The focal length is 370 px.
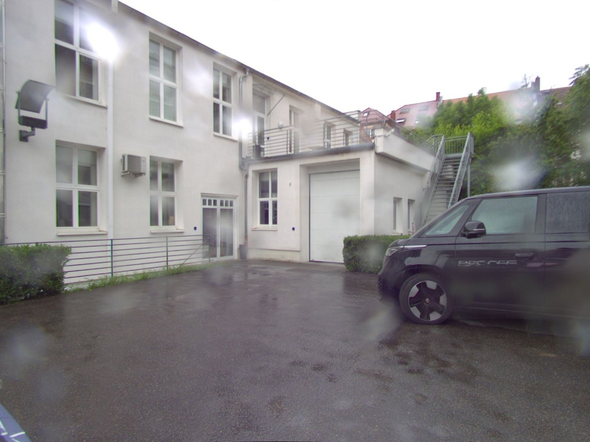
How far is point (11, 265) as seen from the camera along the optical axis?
612 cm

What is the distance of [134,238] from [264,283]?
6500mm

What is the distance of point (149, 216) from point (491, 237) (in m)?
9.81

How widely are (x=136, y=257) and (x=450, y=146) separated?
1757cm

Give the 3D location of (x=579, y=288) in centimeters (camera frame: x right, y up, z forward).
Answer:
(338, -79, 455)

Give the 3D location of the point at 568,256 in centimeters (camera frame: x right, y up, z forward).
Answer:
(333, -42, 464)

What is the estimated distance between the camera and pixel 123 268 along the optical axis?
10885 millimetres

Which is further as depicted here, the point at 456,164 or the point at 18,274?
the point at 456,164

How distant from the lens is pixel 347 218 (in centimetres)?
1356

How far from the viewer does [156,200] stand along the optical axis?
12.2 metres

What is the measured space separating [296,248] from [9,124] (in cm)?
933

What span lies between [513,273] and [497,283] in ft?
0.74

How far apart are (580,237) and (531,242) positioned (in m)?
0.50

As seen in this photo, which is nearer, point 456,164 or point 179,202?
point 179,202

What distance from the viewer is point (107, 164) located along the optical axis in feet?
34.2

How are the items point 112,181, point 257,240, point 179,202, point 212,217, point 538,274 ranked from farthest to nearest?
point 212,217
point 257,240
point 179,202
point 112,181
point 538,274

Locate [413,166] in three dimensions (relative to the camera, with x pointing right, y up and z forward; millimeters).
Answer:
(4960, 2219, 15686)

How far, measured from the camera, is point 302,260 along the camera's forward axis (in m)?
14.0

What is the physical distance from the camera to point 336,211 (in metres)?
13.8

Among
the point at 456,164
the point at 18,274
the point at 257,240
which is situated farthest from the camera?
the point at 456,164

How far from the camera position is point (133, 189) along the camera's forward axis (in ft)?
36.6

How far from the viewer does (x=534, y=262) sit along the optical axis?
4.75 meters

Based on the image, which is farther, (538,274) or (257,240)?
(257,240)
